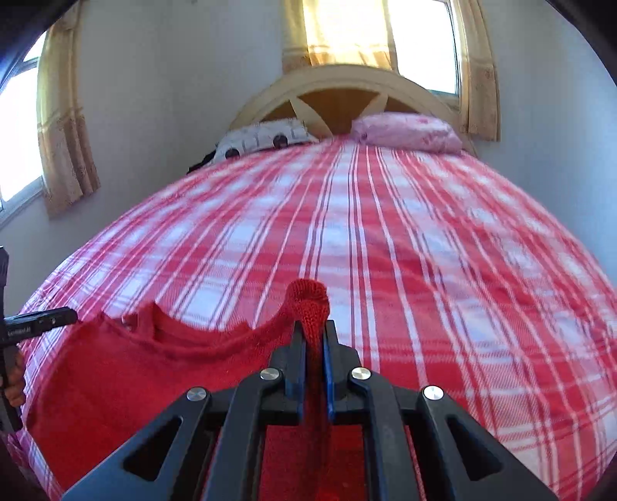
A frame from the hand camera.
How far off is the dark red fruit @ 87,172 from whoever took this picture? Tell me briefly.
There isn't a dark red fruit in this view.
Find the sweater. Give the pixel, then the depth in mm.
135,378, 173 millimetres
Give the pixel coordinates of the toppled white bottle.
I'd need a view that shows the toppled white bottle, and this one doesn't.
Where along the depth axis is the spot at pixel 193,92, counting from the camera? Use a full sentence.
The range from the camera to the spot at pixel 193,92 is 1422 millimetres.
